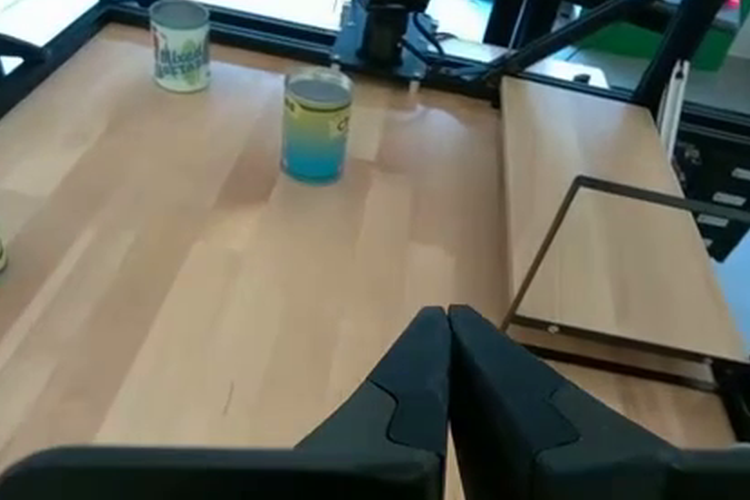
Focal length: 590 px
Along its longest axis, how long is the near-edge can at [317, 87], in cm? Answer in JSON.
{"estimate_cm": 11.3}

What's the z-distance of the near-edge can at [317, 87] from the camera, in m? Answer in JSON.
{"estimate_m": 0.559}

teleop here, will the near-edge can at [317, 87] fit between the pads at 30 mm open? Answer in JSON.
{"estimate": false}

